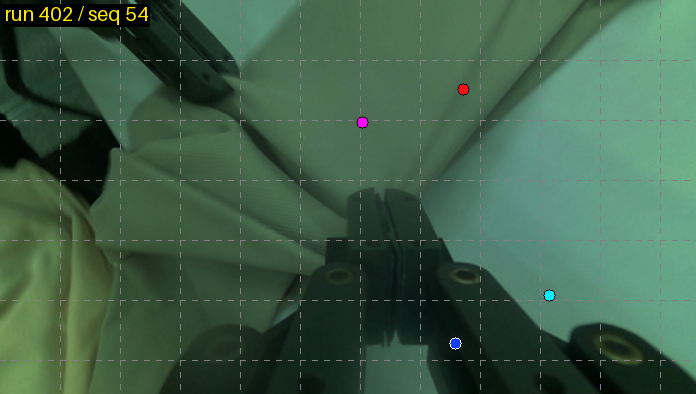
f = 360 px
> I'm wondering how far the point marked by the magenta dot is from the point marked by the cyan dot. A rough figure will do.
About 10 cm
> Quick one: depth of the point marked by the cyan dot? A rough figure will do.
About 14 cm
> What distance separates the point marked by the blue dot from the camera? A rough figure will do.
About 6 cm
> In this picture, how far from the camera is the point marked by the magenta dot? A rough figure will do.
About 14 cm
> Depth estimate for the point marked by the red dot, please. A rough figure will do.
About 15 cm
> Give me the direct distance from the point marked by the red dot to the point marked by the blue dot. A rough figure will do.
About 11 cm
